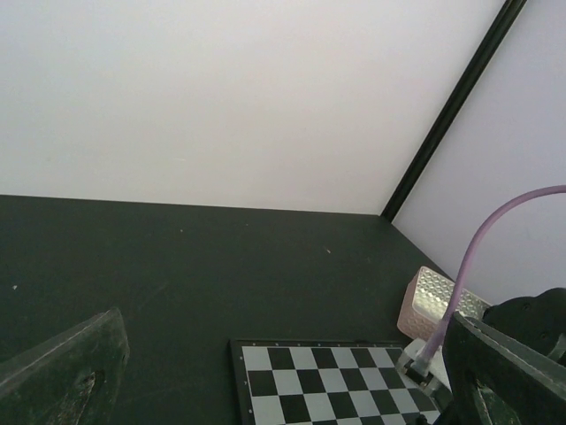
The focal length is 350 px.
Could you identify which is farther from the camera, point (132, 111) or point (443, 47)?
point (443, 47)

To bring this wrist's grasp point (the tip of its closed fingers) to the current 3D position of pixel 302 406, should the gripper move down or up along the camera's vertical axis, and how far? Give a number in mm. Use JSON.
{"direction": "down", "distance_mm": 181}

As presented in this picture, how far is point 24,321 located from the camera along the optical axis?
0.370 m

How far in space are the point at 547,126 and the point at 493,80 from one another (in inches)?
6.67

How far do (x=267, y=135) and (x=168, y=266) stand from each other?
1.084ft

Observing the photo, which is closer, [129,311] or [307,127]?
[129,311]

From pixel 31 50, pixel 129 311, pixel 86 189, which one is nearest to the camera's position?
pixel 129 311

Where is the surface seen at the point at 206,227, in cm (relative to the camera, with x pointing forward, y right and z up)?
(63.5, -14.2, -2.1)

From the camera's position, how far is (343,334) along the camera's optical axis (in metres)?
0.528

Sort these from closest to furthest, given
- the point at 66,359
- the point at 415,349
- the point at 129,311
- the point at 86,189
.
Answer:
1. the point at 66,359
2. the point at 415,349
3. the point at 129,311
4. the point at 86,189

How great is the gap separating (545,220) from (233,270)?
2.121 feet

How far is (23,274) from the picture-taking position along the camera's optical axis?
418 millimetres

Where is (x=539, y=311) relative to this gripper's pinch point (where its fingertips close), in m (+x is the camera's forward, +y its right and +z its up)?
(0.127, 0.165, -0.029)

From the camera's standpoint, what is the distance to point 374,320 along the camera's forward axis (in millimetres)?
581

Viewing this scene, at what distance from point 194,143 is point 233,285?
0.913 ft

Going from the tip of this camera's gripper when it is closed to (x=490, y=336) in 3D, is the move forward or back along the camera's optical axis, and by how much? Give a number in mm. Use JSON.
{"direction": "back", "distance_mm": 20}

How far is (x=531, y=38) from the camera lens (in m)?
0.741

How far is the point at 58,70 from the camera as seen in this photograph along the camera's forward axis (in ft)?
1.590

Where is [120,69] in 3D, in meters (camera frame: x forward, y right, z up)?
(0.518, -0.246, 0.219)

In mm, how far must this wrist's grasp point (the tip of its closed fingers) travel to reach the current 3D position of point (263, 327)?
407

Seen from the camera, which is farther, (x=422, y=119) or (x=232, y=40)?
(x=422, y=119)

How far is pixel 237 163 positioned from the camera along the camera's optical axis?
710 mm

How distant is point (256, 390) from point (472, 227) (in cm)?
67.3

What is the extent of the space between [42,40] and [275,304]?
48.6 centimetres

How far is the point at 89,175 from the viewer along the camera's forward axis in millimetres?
592

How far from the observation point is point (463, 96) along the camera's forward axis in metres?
0.850

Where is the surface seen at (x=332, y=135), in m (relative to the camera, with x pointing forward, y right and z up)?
(0.778, 0.109, 0.178)
